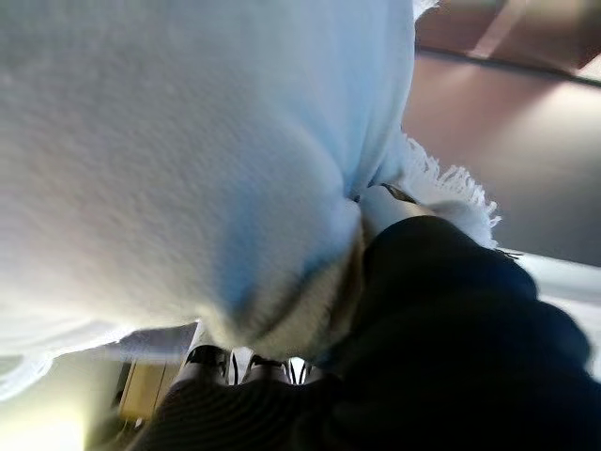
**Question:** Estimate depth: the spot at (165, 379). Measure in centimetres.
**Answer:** 118.7 centimetres

